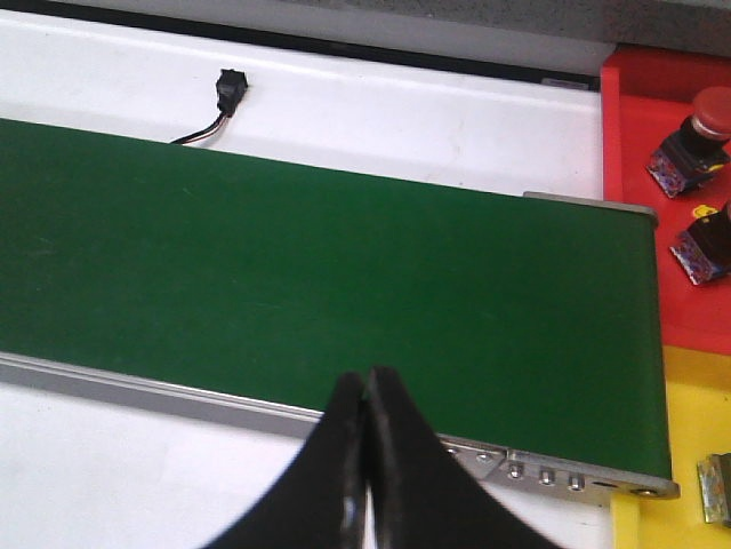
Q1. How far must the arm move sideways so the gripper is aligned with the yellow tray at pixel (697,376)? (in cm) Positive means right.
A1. +19.7

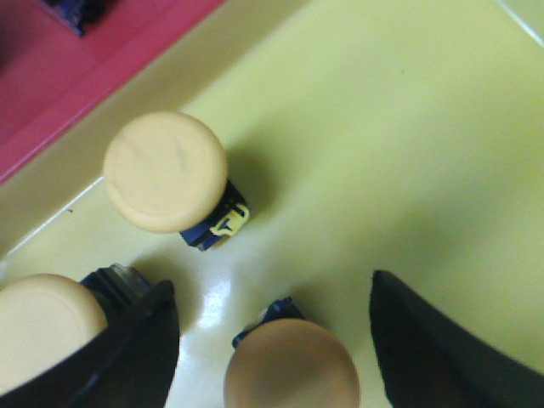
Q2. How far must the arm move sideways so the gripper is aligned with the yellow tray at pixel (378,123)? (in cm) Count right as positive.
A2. +4.9

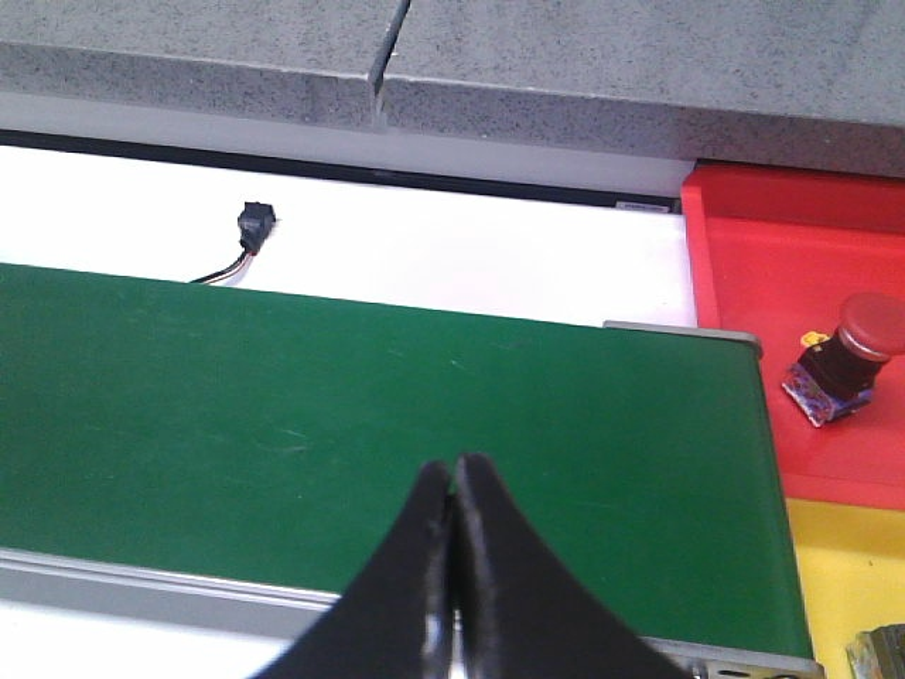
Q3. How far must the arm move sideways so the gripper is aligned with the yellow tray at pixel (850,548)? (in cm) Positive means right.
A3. +19.6

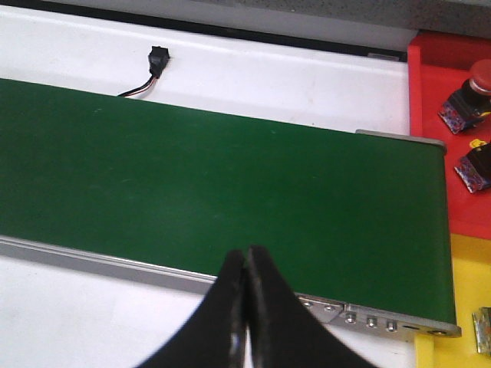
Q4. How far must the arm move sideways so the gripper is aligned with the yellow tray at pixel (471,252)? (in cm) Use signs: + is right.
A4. +19.9

